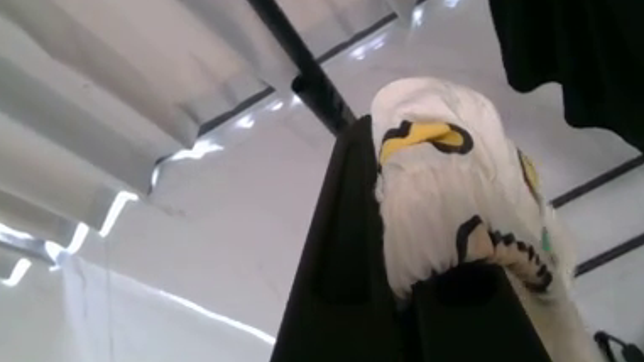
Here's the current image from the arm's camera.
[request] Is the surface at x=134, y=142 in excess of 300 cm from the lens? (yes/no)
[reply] No.
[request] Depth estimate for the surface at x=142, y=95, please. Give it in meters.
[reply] 1.539 m from the camera.
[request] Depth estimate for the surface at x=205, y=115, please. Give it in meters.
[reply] 1.686 m.
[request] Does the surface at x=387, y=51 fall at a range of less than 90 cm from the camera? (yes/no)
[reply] No.
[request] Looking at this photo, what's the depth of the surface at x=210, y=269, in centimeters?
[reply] It's 149.2 cm away.
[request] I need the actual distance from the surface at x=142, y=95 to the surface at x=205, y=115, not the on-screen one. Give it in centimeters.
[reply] Roughly 21.0 cm.
